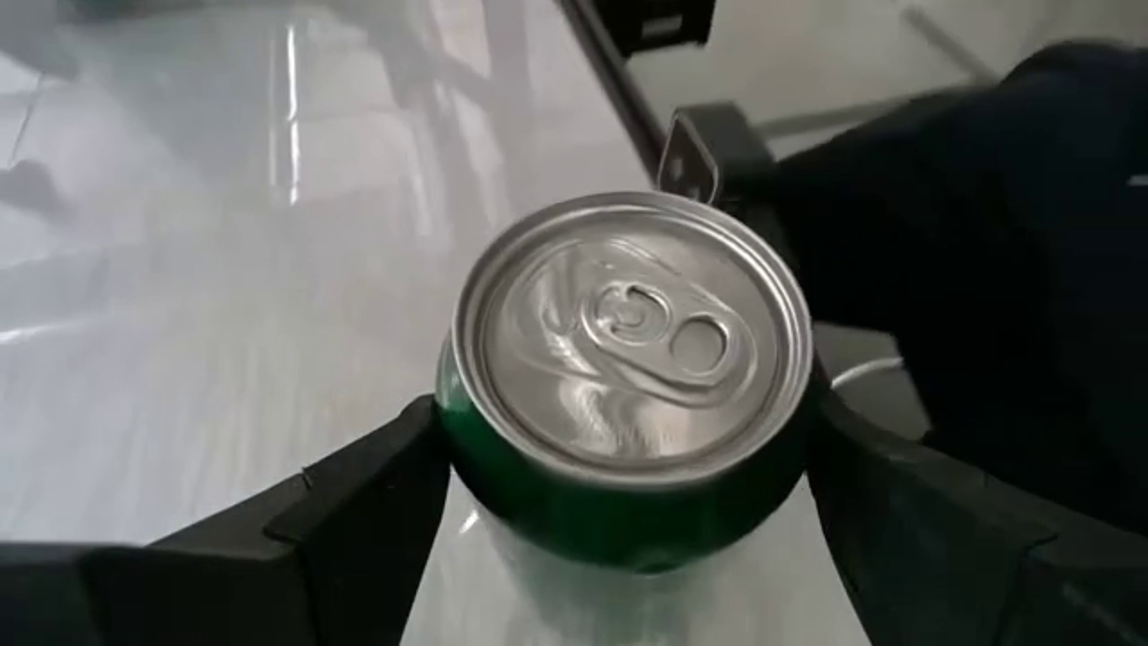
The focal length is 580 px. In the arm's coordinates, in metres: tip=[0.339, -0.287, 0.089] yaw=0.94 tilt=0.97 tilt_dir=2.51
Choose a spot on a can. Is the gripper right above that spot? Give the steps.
Can: pixel (626, 359)
Where the gripper would land: (632, 429)
Error right in the image ≈ -0.003 m
Error up in the image ≈ -0.001 m
Image right, in the arm's axes = (cos(yaw), sin(yaw)) = (cos(0.94), sin(0.94)) = (0.590, 0.808)
Image up, in the arm's axes = (-sin(yaw), cos(yaw)) = (-0.808, 0.590)
Move = error right * image right + error up * image up = -0.003 * (0.590, 0.808) + (-0.001) * (-0.808, 0.590) = (-0.001, -0.003) m
Target = tip + move = (0.339, -0.287) + (-0.001, -0.003) = (0.338, -0.290) m
Distance to move = sqrt((-0.001)^2 + (-0.003)^2) = 0.003 m
Lined up (within 0.02 m)? 0.003 < 0.02, so yes
